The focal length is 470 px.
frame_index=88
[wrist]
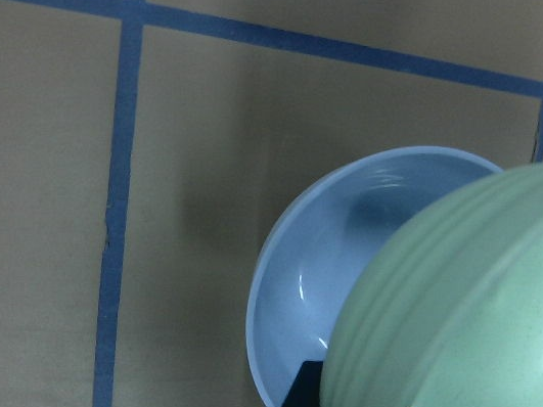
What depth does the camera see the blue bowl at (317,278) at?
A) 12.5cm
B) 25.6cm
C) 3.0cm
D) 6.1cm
B

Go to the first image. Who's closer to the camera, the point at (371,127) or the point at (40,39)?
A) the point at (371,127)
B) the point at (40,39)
B

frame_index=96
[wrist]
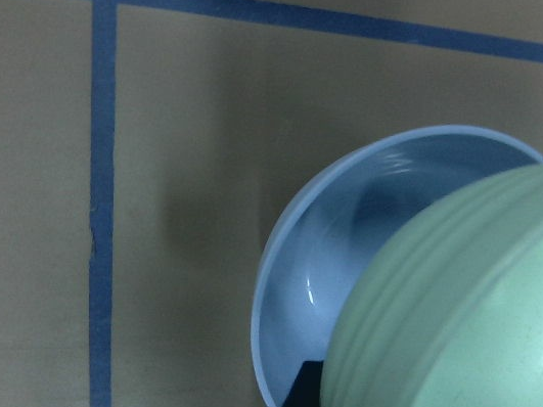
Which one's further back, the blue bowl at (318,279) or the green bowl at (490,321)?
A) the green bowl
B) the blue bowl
B

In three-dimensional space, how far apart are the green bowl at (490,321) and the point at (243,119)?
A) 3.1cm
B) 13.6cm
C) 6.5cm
B

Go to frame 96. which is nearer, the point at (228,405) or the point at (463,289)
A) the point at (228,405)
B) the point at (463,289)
B

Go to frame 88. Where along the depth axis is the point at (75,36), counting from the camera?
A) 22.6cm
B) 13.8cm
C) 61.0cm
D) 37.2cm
A

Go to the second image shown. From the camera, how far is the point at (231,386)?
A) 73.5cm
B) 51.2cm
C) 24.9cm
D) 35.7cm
C

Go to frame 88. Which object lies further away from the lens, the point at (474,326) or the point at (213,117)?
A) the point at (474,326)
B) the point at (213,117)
B

